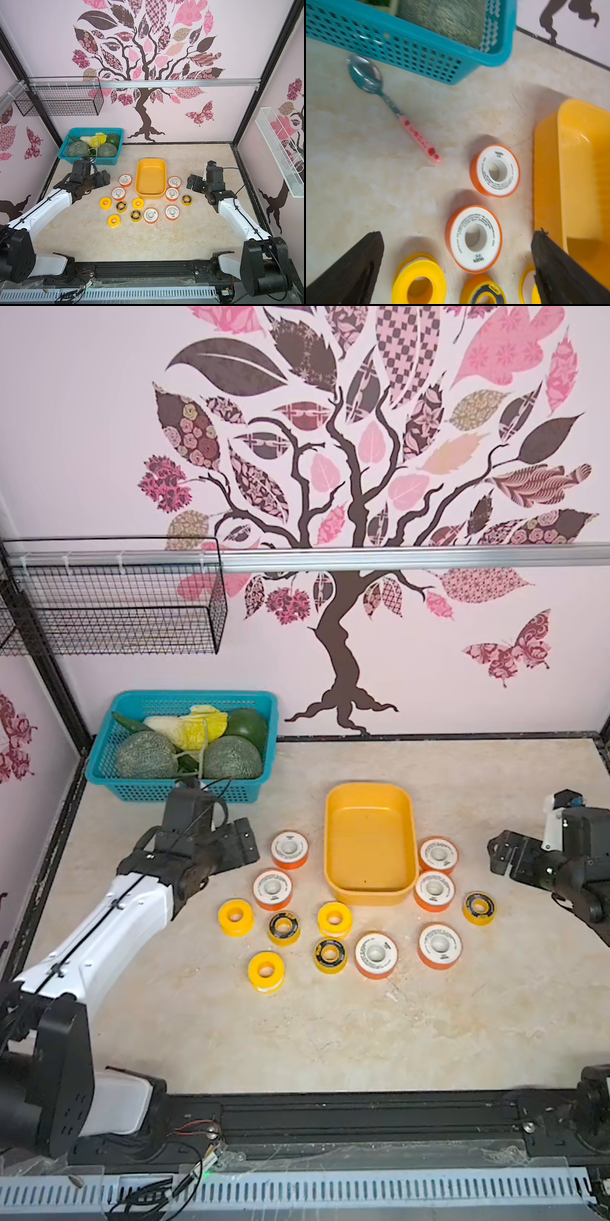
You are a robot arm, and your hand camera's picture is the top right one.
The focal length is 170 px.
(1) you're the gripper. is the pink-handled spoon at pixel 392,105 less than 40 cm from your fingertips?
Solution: Yes.
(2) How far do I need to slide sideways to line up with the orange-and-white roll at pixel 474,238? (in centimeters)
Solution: 2.9 cm to the right, more or less.
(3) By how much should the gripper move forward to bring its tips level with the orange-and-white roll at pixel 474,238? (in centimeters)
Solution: I'd say 9.0 cm.
